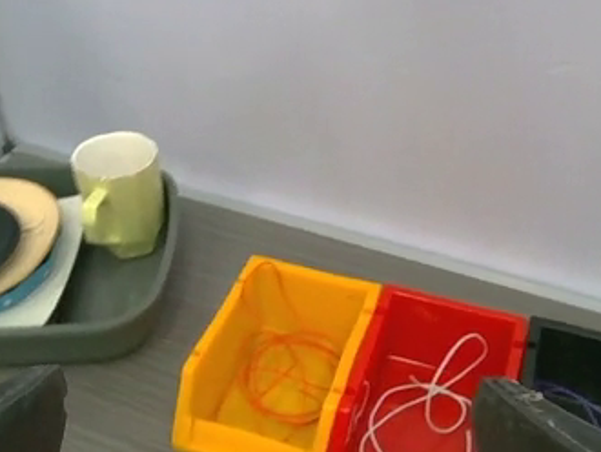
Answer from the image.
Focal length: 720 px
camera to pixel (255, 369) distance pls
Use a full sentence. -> Pixel (255, 369) sits 62.7 centimetres from the camera.
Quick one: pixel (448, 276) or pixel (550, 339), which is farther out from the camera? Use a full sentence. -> Between pixel (550, 339) and pixel (448, 276), the object deeper in the scene is pixel (448, 276).
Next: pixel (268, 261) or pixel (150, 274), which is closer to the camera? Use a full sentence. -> When pixel (268, 261) and pixel (150, 274) are compared by distance to the camera, the closer is pixel (268, 261).
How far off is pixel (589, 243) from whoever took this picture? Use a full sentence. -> Pixel (589, 243) is at a depth of 70.0 centimetres.
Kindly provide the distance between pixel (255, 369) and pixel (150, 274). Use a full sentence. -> The actual distance between pixel (255, 369) and pixel (150, 274) is close to 17.4 centimetres.
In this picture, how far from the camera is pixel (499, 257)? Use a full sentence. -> In this image, the depth of pixel (499, 257) is roughly 75.3 centimetres.
